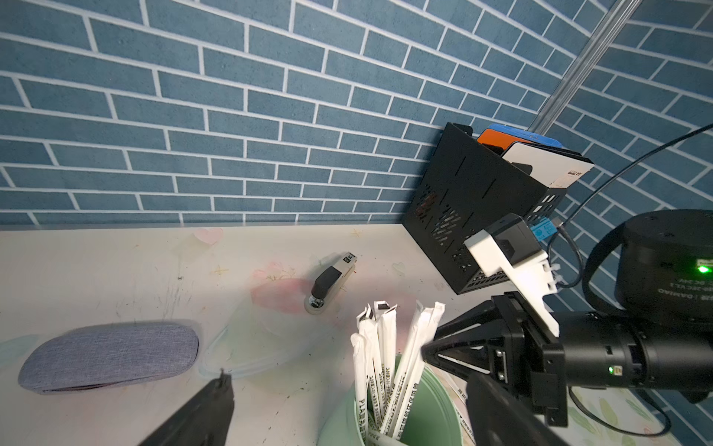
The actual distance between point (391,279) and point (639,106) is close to 63.0 centimetres.
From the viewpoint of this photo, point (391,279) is 56.5 centimetres away.
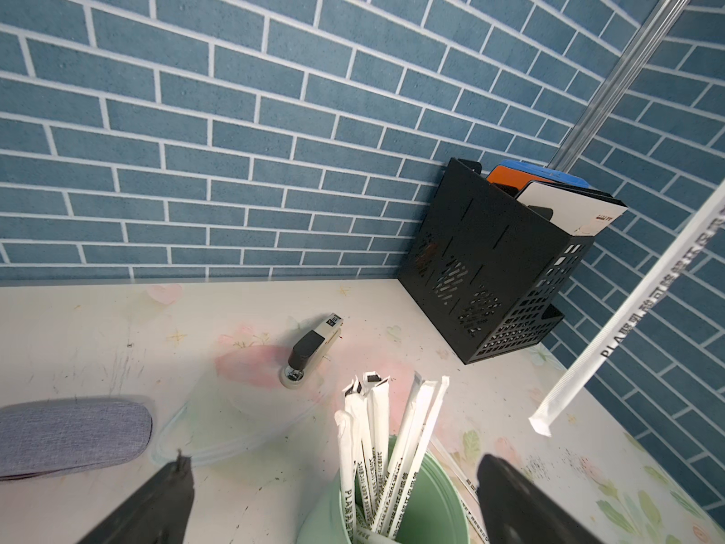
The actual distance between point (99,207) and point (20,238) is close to 11.3 centimetres.
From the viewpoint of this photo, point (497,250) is 52.6 centimetres away.
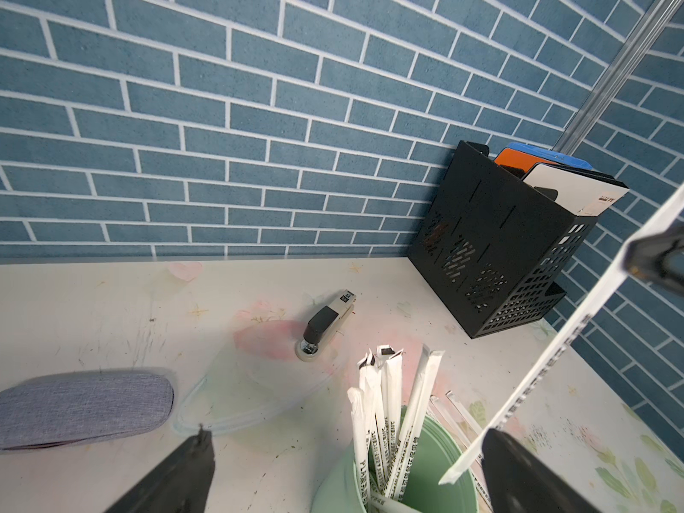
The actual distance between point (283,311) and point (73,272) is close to 31.6 centimetres.
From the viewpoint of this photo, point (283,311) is 49.1 centimetres away.
